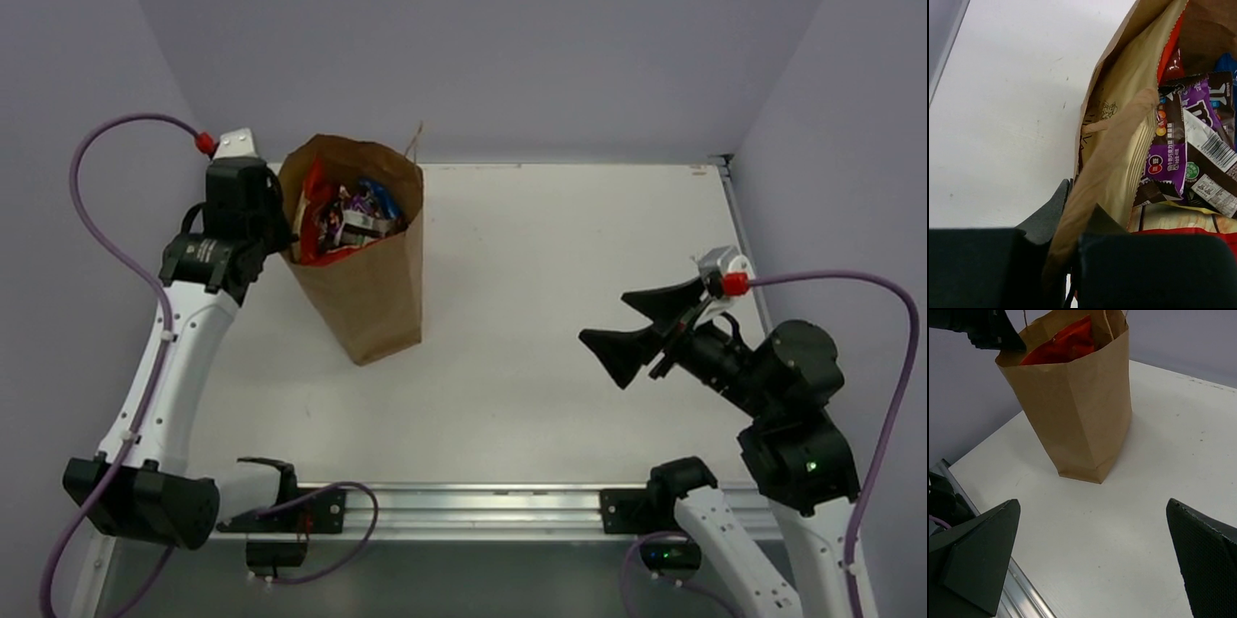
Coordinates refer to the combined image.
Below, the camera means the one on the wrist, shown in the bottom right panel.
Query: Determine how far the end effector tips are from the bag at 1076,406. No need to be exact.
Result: 305 millimetres.
